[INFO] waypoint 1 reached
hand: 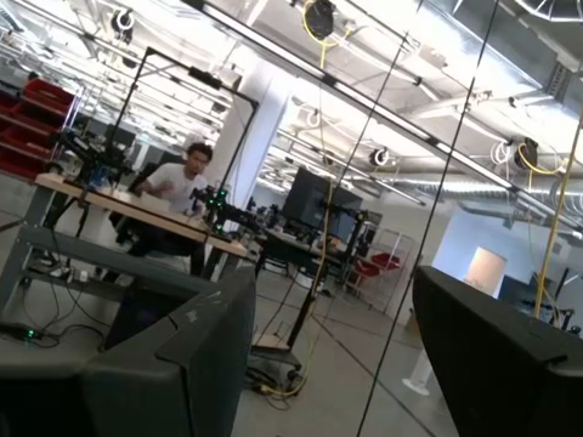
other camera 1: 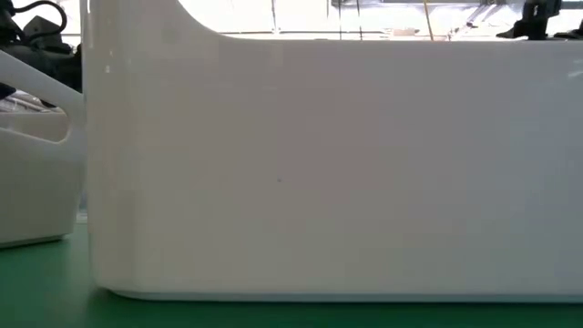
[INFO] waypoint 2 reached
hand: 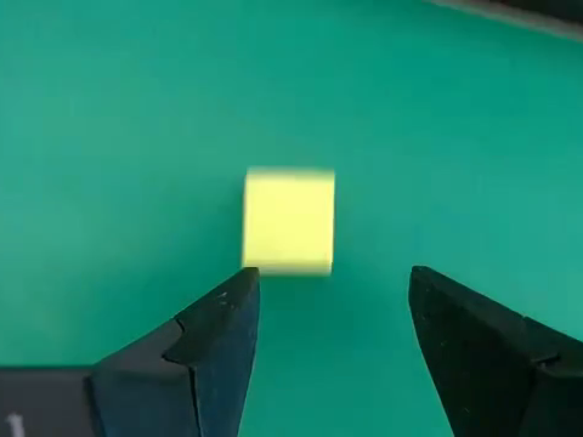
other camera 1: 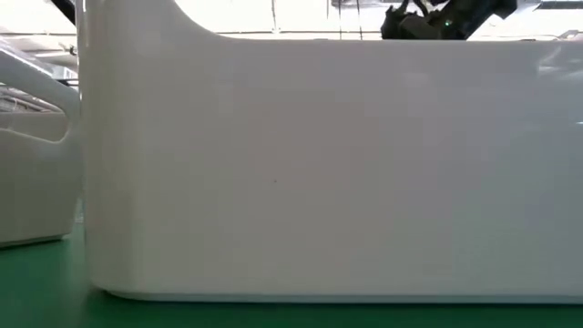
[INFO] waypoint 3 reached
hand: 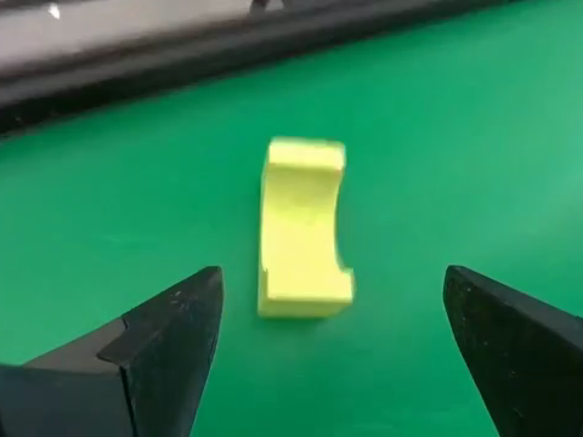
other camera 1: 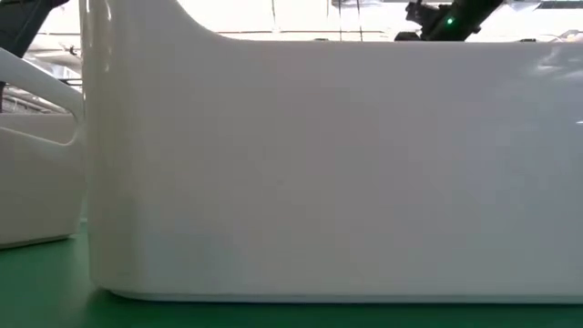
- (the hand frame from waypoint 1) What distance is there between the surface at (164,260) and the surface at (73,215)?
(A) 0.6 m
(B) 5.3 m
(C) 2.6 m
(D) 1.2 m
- A
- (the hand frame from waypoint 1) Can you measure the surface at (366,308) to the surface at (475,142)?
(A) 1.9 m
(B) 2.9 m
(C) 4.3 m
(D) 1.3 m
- B
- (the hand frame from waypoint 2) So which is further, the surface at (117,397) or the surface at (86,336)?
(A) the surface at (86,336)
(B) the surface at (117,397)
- A
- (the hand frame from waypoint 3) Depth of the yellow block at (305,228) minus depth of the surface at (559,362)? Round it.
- 0.1 m.
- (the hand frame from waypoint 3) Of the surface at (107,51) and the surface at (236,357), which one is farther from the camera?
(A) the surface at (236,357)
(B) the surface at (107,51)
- B
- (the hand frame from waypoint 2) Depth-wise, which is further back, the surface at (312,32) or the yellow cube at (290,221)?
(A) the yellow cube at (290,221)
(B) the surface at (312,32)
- B
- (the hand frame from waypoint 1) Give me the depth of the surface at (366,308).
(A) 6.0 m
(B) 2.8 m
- A
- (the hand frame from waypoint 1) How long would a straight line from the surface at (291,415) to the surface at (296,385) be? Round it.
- 0.4 m.
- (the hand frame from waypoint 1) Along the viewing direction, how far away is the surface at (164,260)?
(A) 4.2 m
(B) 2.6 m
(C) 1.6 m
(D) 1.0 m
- B
